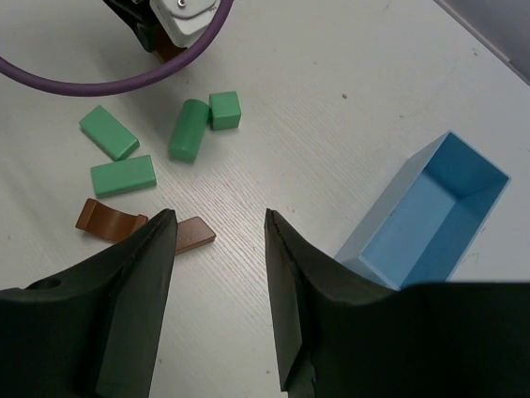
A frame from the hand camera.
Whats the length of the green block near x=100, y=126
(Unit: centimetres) 6.1
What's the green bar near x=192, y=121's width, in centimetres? 2.9
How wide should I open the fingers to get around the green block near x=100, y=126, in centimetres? 3.3
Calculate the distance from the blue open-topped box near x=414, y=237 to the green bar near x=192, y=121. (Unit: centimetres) 26.7
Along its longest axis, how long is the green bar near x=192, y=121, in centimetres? 6.5
